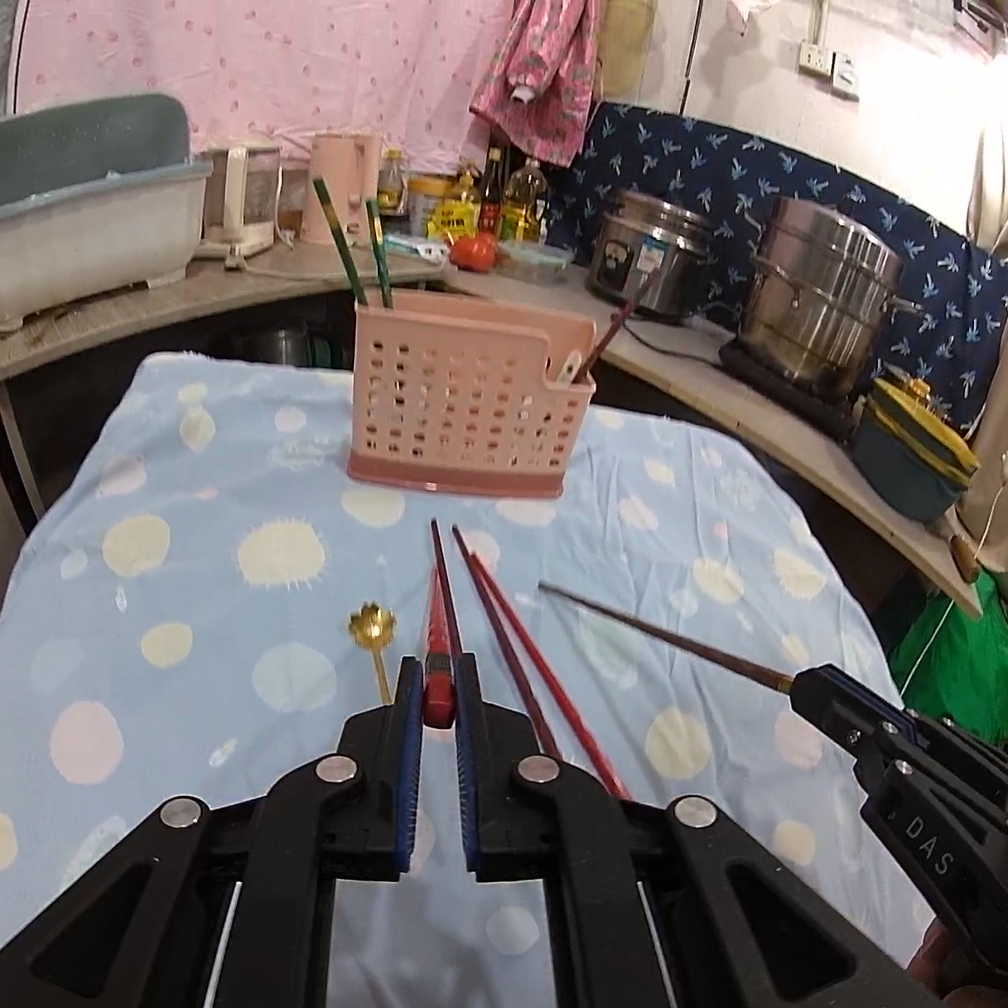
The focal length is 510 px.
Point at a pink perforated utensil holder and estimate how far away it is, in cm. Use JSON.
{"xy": [461, 405], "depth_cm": 36.9}
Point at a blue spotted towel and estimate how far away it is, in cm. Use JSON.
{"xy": [167, 648], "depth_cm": 26.5}
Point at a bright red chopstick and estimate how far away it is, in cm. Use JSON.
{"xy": [484, 577], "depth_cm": 34.8}
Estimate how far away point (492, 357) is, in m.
0.341
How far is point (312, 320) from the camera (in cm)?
87.0
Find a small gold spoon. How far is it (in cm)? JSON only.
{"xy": [369, 626], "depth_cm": 29.8}
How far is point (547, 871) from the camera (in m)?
0.061
